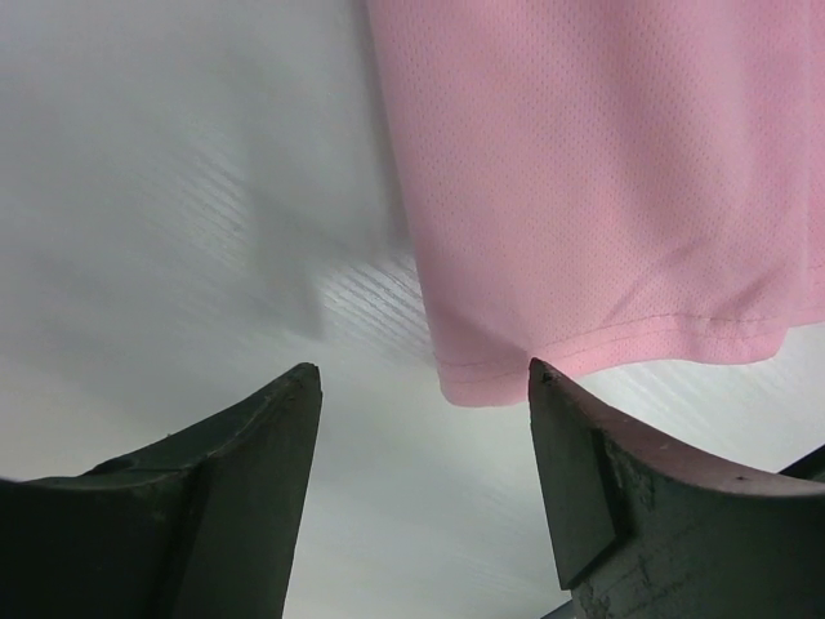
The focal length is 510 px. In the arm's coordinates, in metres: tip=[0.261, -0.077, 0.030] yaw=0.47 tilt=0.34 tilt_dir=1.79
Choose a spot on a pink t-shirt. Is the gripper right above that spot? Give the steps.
Pink t-shirt: pixel (611, 161)
Going straight down, the gripper lands at: (417, 339)
Offset right in the image: about 0.053 m
Offset up in the image: about 0.057 m
Image right, in the arm's axes = (cos(yaw), sin(yaw)) = (cos(0.47), sin(0.47)) = (0.892, 0.453)
Image up, in the arm's axes = (-sin(yaw), cos(yaw)) = (-0.453, 0.892)
Move = offset right * image right + offset up * image up = 0.053 * (0.892, 0.453) + 0.057 * (-0.453, 0.892) = (0.021, 0.075) m
Target = tip + move = (0.261, -0.077) + (0.021, 0.075) = (0.282, -0.002) m
Distance to move = sqrt(0.021^2 + 0.075^2) = 0.078 m
Lined up (within 0.02 m)? 0.078 >= 0.02, so no
